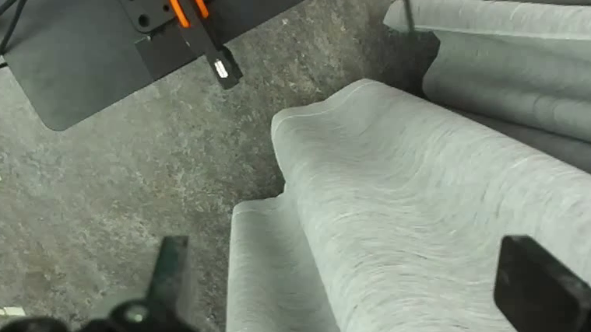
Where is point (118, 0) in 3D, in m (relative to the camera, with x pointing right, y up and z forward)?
(-0.181, 0.170, 0.572)

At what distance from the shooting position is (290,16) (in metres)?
1.48

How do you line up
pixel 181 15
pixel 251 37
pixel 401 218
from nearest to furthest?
pixel 181 15, pixel 401 218, pixel 251 37

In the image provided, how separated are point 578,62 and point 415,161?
257mm

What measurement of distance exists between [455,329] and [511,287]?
33.6cm

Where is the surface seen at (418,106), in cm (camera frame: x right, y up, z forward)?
(20.4, 10.0, 99.5)

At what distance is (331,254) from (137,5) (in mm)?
346

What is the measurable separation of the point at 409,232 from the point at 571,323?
1.761ft

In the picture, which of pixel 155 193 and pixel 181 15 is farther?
pixel 155 193

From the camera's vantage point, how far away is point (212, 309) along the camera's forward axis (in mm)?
1637

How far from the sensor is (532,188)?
592 mm

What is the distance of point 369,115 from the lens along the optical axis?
1144 mm

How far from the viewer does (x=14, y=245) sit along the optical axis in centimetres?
156.7

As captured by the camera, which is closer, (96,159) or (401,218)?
(401,218)

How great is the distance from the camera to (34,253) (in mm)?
1575

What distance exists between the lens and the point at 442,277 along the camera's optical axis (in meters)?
0.56

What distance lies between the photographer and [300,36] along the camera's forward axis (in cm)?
149.2
